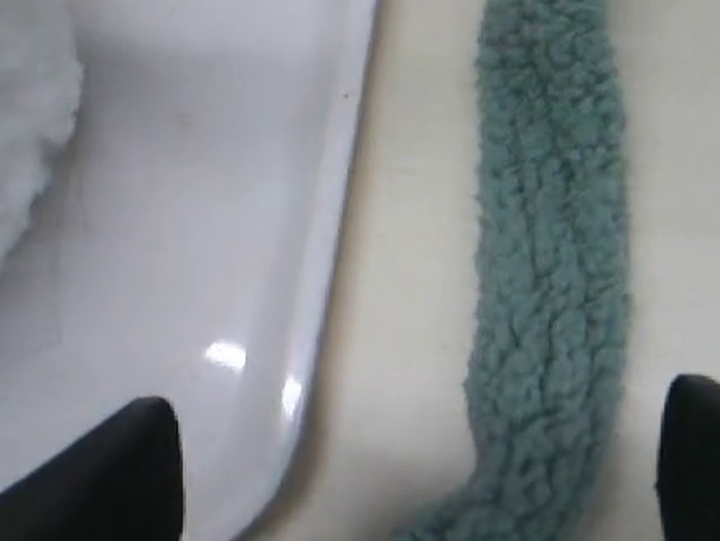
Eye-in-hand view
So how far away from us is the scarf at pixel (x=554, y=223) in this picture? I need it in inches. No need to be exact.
7

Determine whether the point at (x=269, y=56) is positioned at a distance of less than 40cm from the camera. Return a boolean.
true

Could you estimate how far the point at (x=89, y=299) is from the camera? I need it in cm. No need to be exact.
22

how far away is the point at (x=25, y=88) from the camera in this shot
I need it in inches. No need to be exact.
7

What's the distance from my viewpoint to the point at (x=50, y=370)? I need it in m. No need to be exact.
0.21

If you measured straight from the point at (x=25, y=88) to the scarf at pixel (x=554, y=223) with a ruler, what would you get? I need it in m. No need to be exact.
0.12

